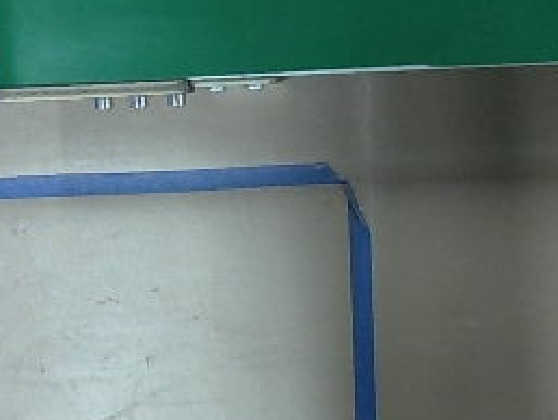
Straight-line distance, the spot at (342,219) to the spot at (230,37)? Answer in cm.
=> around 11.7 centimeters
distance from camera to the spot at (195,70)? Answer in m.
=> around 0.386 meters
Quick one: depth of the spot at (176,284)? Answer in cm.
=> around 46.8 centimeters
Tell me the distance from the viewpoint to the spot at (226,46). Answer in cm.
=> around 38.5 centimeters
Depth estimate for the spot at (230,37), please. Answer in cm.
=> around 38.4 centimeters
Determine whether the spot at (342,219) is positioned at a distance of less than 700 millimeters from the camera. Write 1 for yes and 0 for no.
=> 1
